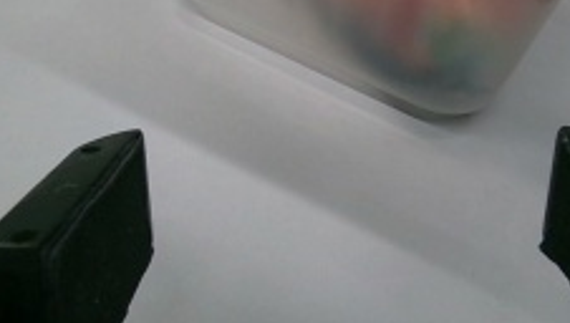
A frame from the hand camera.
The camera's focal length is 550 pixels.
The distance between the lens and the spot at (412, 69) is 0.18 m.
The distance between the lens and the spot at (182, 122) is 0.17 m.
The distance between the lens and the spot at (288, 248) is 0.15 m.
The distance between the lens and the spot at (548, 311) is 0.15 m.
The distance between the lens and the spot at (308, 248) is 0.15 m.
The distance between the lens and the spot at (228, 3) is 0.20 m.
